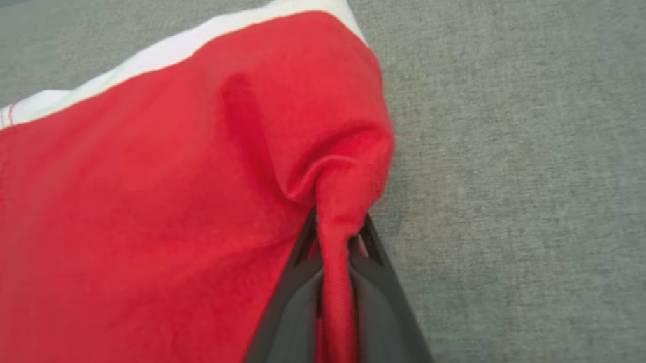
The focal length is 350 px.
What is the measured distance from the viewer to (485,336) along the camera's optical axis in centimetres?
11.5

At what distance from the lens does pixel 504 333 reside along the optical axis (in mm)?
115

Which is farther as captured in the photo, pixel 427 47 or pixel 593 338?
pixel 427 47

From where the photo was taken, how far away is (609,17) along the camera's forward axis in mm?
149

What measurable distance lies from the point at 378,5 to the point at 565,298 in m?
0.146

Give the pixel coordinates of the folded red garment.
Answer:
(142, 214)

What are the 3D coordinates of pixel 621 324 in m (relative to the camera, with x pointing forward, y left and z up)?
(0.111, -0.100, -0.048)

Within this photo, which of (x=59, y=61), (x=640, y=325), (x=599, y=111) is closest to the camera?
(x=640, y=325)

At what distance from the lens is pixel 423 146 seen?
13.9 cm

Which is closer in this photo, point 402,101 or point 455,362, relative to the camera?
point 455,362

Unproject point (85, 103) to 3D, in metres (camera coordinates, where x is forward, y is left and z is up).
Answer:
(0.148, 0.102, 0.034)

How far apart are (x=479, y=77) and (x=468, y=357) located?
109mm

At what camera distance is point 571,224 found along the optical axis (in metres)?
0.123

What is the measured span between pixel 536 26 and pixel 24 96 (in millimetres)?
253

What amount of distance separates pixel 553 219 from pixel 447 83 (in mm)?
67

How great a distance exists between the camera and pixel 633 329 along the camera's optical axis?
111 mm

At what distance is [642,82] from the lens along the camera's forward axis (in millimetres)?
137

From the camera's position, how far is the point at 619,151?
129mm
